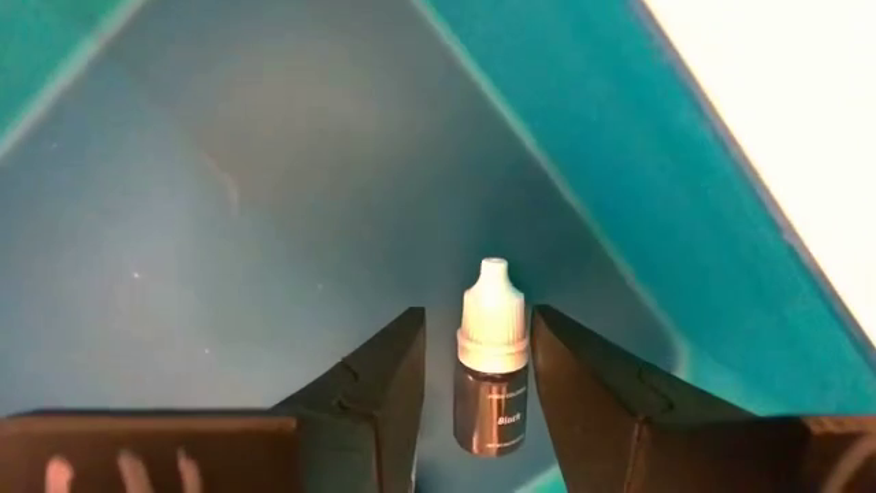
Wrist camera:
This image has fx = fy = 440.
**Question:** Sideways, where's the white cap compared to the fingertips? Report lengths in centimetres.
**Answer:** Lining my fingers up with the white cap takes a sideways move of 0.1 cm right.

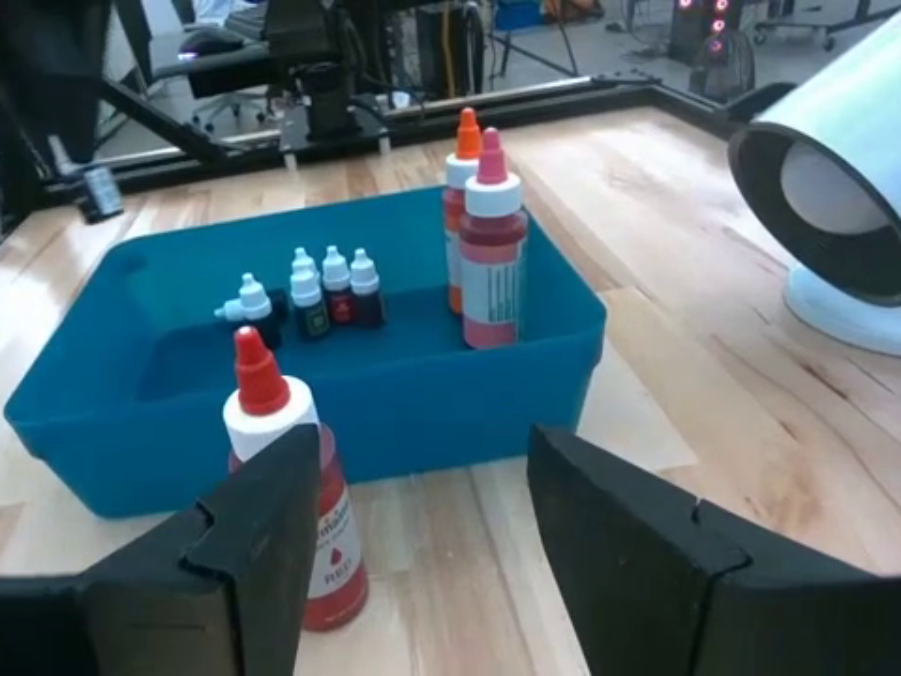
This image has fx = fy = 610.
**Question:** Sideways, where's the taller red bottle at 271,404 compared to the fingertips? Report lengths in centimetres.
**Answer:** Lining my fingers up with the taller red bottle at 271,404 takes a sideways move of 3.8 cm left.

